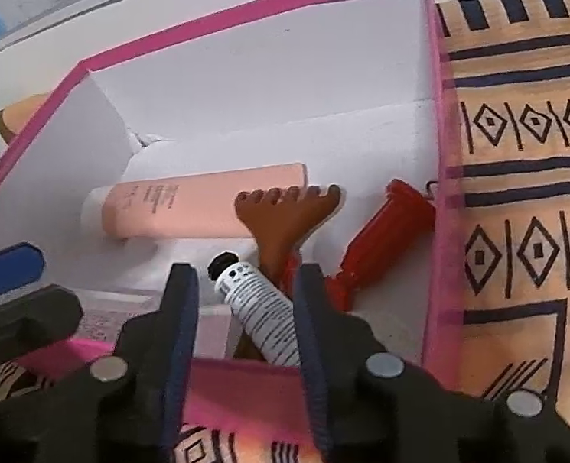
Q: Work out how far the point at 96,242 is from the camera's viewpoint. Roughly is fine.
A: 14 inches
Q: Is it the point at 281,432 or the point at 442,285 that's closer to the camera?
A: The point at 442,285
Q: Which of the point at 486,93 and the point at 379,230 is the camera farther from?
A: The point at 486,93
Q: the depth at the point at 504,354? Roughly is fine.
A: 8 inches
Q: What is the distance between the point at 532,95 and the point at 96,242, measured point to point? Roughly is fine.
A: 14 inches
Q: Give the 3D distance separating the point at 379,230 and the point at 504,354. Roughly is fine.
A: 4 inches
